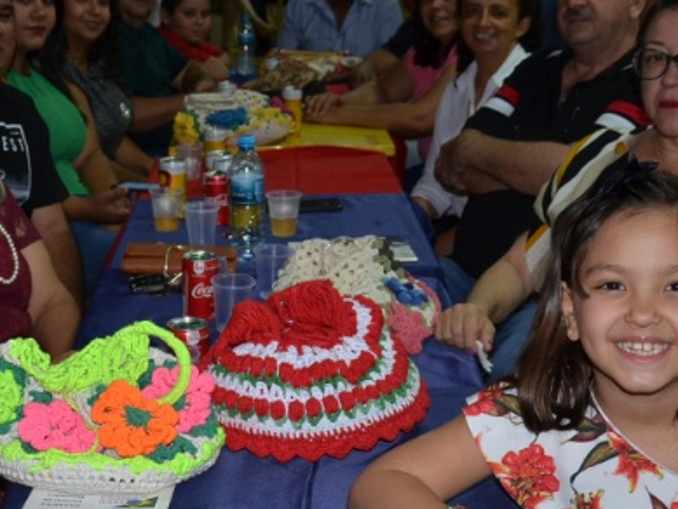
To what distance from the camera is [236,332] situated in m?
1.79

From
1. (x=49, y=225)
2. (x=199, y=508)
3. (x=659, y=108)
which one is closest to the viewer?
(x=199, y=508)

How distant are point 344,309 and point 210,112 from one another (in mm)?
2588

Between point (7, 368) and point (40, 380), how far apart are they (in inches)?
2.6

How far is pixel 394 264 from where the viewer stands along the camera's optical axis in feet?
7.95

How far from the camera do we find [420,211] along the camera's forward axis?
3637mm

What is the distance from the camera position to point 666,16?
2407mm

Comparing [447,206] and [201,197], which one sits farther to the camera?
[447,206]

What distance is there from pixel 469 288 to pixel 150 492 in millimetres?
1887

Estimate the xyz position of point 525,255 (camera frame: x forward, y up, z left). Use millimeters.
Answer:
(2643, -3, -397)

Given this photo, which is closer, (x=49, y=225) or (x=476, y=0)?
(x=49, y=225)

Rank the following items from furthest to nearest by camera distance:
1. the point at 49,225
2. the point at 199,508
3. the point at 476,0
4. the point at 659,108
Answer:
1. the point at 476,0
2. the point at 49,225
3. the point at 659,108
4. the point at 199,508

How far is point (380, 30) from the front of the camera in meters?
6.20

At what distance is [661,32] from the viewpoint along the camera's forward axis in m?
2.40

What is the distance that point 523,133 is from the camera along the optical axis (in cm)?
331

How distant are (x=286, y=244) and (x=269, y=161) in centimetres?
118

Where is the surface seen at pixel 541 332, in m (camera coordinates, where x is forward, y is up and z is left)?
(1.67, -0.11, -0.27)

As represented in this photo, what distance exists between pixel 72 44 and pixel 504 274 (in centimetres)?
223

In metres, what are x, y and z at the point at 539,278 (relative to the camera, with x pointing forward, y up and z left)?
(2.60, -0.05, -0.42)

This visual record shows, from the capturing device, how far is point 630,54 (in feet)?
10.2

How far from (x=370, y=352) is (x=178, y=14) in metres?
4.17

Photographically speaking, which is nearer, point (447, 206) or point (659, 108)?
point (659, 108)

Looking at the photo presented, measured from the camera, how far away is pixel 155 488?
1591 millimetres
